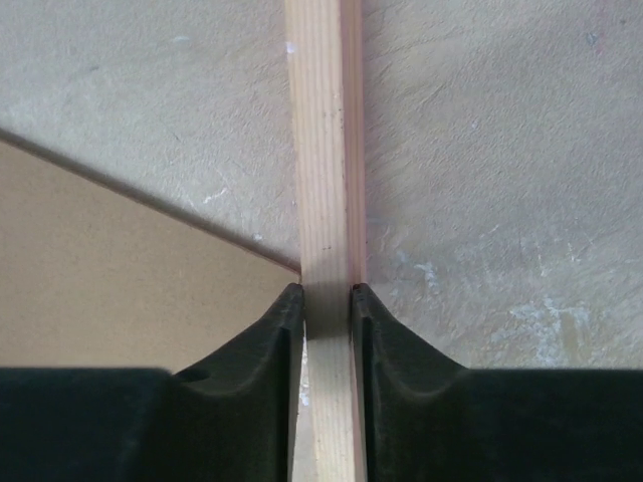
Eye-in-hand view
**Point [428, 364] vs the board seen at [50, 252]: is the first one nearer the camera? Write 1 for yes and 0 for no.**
1

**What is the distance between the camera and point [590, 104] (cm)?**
The depth is 13.1 centimeters.

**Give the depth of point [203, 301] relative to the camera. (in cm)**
Maybe 16.3 centimeters.

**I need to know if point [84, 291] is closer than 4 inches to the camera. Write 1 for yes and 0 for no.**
0

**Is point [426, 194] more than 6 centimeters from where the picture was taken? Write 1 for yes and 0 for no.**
1

